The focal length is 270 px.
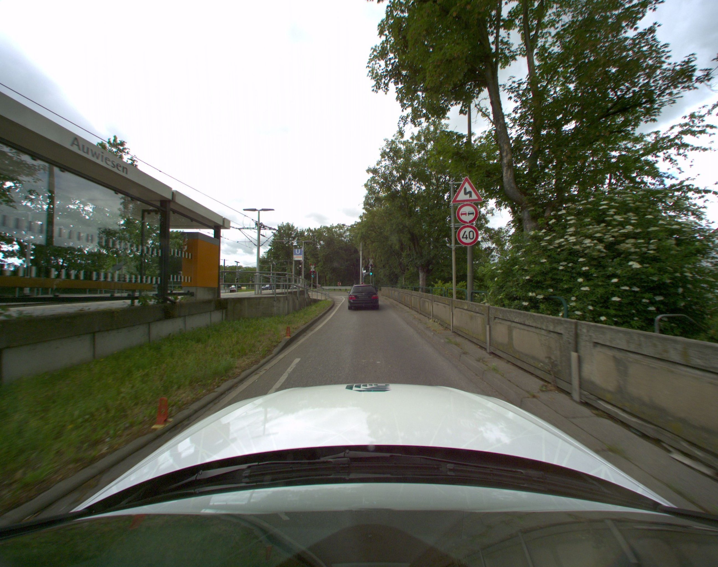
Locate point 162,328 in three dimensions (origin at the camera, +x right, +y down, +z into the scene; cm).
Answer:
(-472, 108, 630)

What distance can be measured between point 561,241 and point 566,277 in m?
1.06

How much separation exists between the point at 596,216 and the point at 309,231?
48290 millimetres

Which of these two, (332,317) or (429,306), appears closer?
(429,306)

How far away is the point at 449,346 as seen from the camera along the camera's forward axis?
19.6 ft

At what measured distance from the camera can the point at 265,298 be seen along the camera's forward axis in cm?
1011

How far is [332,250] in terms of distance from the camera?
47750mm

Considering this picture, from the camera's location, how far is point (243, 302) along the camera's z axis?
31.2 ft

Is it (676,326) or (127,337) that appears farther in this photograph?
(676,326)

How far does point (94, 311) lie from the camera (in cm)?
462

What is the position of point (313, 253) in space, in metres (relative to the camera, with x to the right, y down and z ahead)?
(-9.41, -5.18, 49.77)

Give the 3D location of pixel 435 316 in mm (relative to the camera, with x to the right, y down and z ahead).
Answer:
(2401, 1132, 9003)

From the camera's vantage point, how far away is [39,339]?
3.82 metres

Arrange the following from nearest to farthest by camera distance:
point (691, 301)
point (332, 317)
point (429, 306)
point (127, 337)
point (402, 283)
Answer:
point (127, 337)
point (691, 301)
point (429, 306)
point (332, 317)
point (402, 283)

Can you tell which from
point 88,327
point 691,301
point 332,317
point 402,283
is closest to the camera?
point 88,327

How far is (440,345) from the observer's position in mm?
6478

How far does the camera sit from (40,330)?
12.6 ft

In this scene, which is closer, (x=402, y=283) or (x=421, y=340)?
(x=421, y=340)

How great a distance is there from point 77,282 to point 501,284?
34.6ft

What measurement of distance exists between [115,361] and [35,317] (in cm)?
123

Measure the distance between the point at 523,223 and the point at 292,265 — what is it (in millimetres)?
74494

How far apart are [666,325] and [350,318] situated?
369 inches

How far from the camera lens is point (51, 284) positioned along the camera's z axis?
4.24 meters
